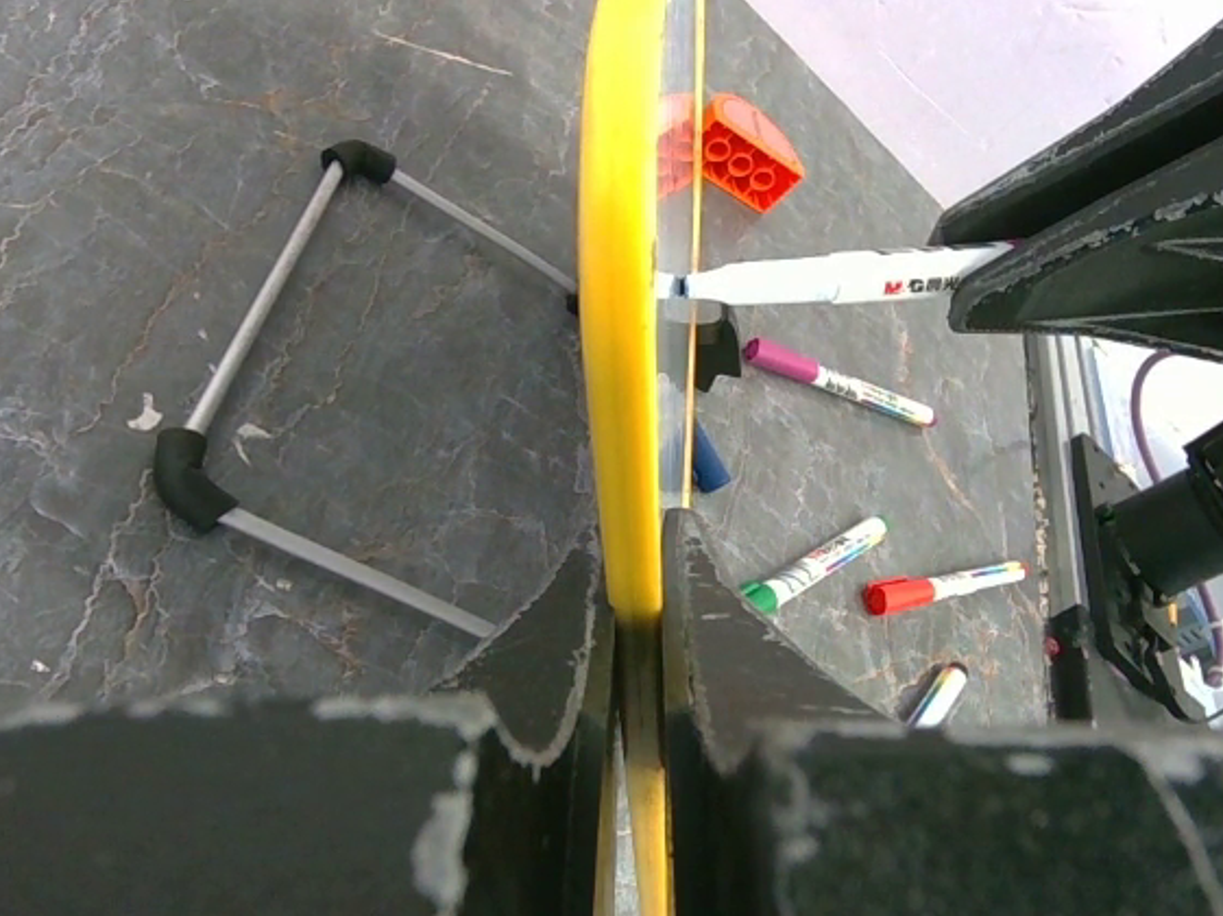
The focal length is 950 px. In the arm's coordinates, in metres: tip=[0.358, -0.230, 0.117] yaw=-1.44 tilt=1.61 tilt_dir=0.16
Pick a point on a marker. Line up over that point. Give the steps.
Marker: pixel (766, 354)
Where the gripper would land: (365, 758)
Offset right in the image ≈ 0.139 m
Offset up in the image ≈ 0.213 m
Image right, in the arm's axes = (cos(yaw), sin(yaw)) = (cos(-1.44), sin(-1.44)) = (0.130, -0.991)
Image up, in the arm's axes = (-sin(yaw), cos(yaw)) = (0.991, 0.130)
Move = offset right × image right + offset up × image up = 0.139 × (0.130, -0.991) + 0.213 × (0.991, 0.130) = (0.229, -0.110) m
Target = tip + move = (0.358, -0.230) + (0.229, -0.110) = (0.587, -0.340) m
Length of the move = √(0.229² + (-0.110)²) = 0.254 m
Lined up already (within 0.02 m)? 0.254 ≥ 0.02, so no
